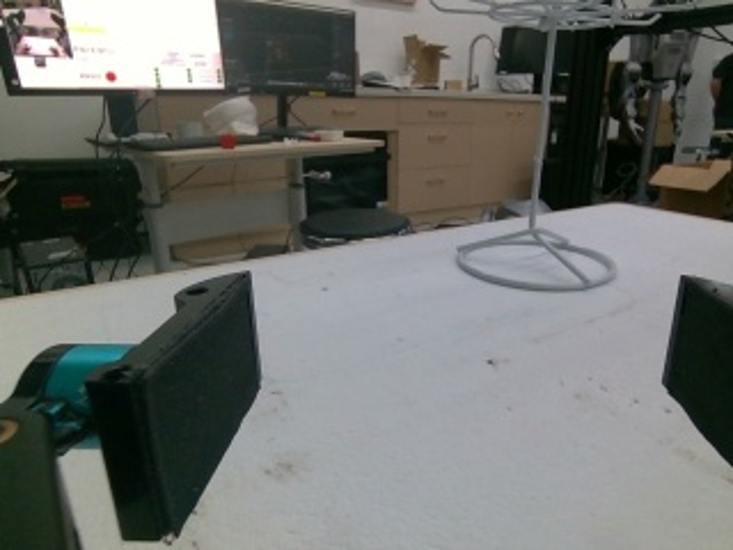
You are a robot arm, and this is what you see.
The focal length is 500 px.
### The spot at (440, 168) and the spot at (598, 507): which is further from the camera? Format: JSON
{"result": "spot at (440, 168)"}

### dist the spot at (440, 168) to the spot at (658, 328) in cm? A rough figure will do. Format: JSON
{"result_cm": 238}

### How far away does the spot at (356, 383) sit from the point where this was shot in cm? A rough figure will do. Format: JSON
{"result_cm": 27}

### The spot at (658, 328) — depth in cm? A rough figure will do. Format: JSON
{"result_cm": 35}

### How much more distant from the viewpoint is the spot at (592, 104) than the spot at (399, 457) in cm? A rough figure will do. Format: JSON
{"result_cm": 56}

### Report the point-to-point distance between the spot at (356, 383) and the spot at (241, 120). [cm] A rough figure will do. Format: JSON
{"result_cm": 160}

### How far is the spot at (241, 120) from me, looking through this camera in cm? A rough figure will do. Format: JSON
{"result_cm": 171}

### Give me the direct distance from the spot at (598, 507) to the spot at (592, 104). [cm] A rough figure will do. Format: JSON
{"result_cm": 75}

